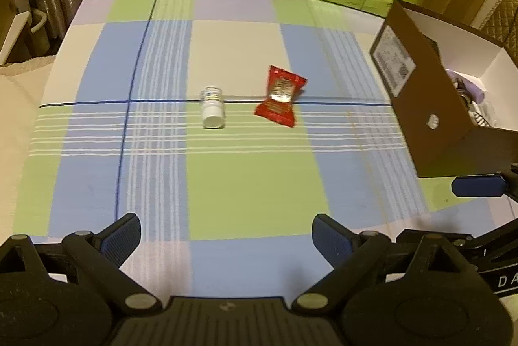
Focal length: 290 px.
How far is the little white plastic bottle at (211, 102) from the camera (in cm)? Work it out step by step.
Real size ~ 5.1 cm
Edges: (210, 85), (214, 129)
Size in pixels = sqrt((214 - 210)**2 + (129 - 85)**2) = 44 px
Depth = focal length * real size / size in pixels = 290 * 5.1 / 44 = 33.6 cm
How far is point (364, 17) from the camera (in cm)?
51.0
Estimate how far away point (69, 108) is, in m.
0.327
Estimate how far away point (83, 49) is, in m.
0.381
